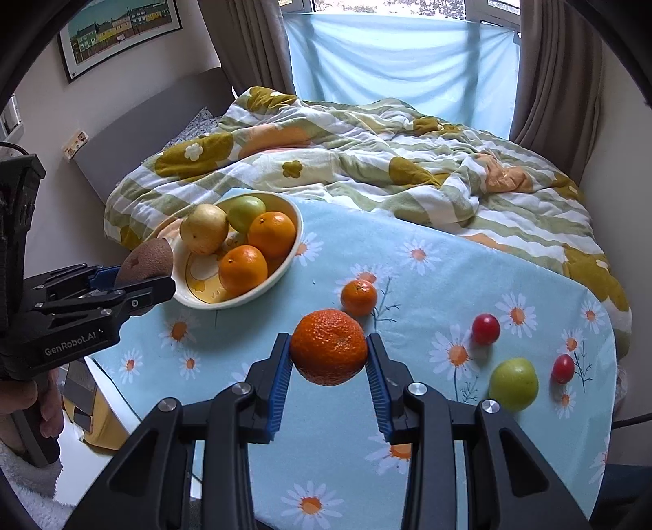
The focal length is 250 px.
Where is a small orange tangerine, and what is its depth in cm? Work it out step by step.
Location: (359, 298)
Opposite edges: (342, 288), (374, 306)
Apparent size = sqrt((374 - 342)^2 + (306 - 288)^2) = 37 px
Physical size ≈ 3.7 cm
Depth = focal length * physical size / apparent size = 250 * 3.7 / 37 = 25.0 cm
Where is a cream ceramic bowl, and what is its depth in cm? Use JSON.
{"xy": [281, 269], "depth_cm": 26.3}
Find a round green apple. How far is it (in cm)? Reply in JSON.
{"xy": [514, 383], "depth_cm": 15.3}
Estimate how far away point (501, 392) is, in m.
0.16
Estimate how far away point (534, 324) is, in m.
0.22
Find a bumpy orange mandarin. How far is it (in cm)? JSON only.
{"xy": [328, 347], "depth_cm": 10.3}
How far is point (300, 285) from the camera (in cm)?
29.2
